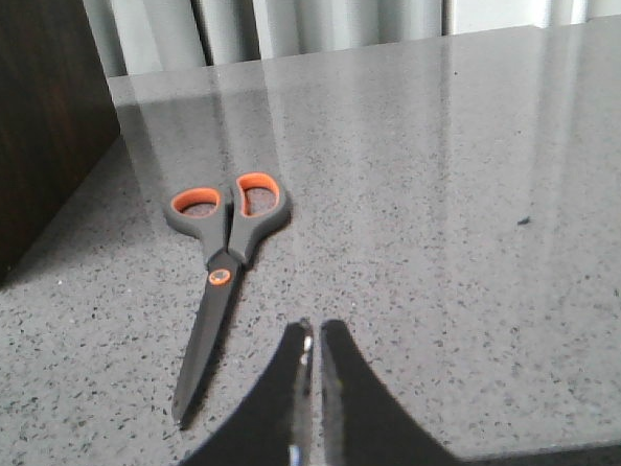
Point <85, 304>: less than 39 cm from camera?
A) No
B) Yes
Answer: B) Yes
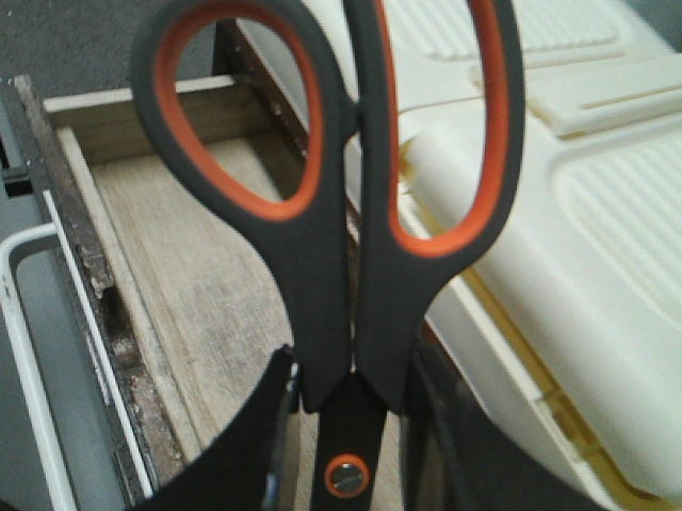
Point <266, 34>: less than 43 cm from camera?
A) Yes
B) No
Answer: A) Yes
